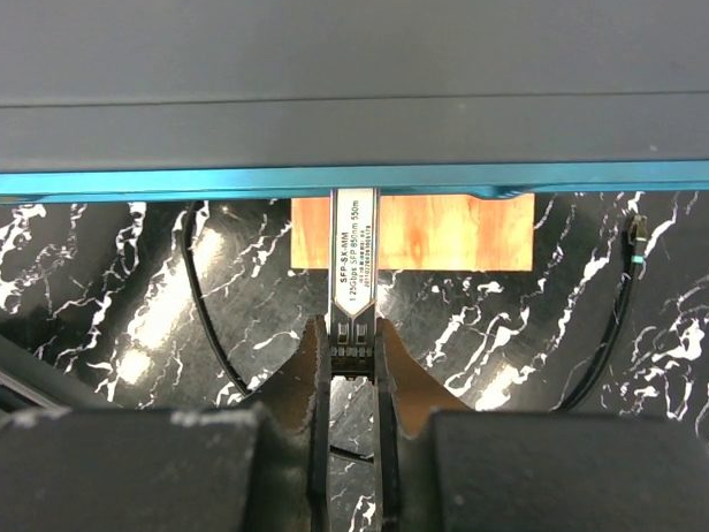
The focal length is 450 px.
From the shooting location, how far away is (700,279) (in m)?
0.43

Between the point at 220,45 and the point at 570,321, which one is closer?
the point at 220,45

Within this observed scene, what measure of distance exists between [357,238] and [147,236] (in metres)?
0.35

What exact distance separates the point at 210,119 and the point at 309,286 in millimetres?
324

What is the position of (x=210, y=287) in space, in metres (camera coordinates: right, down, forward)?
(-0.135, 0.020, 0.424)

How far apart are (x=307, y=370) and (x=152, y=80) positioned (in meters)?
0.08

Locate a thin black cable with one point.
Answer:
[200, 299]

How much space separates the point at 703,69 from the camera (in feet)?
0.34

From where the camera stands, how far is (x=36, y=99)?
0.11 metres

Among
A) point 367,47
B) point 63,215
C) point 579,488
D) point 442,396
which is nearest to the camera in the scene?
point 579,488

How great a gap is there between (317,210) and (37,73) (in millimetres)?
305

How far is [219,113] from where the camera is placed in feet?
0.34

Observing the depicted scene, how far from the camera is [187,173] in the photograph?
0.349 feet

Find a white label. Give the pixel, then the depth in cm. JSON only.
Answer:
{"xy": [353, 248], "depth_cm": 12.7}

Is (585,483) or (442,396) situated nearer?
(585,483)

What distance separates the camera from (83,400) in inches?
16.87

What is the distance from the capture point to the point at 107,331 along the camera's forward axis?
424 mm

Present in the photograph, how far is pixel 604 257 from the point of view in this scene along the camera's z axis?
0.43 meters

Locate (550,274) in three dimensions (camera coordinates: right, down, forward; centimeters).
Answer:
(18.8, 0.8, 42.8)
